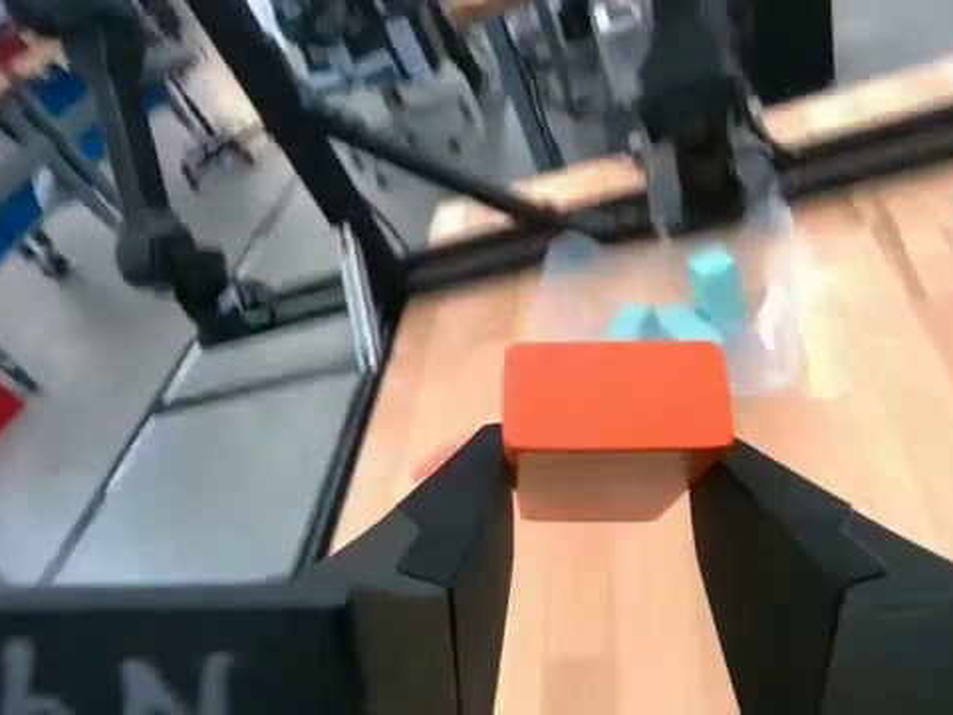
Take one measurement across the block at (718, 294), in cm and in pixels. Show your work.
Physical size: about 6.0 cm
Opposite edges: (710, 249), (724, 324)
Size in the image = sqrt((724 - 710)^2 + (324 - 249)^2) = 76 px
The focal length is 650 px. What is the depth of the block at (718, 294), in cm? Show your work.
Depth = focal length * physical size / size in the image = 650 * 6.0 / 76 = 51.3 cm
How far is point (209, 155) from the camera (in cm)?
401.0
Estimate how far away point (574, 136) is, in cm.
233.6
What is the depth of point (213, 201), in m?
3.736
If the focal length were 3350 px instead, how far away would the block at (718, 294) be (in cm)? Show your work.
Depth = focal length * physical size / size in the image = 3350 * 6.0 / 76 = 264.5 cm
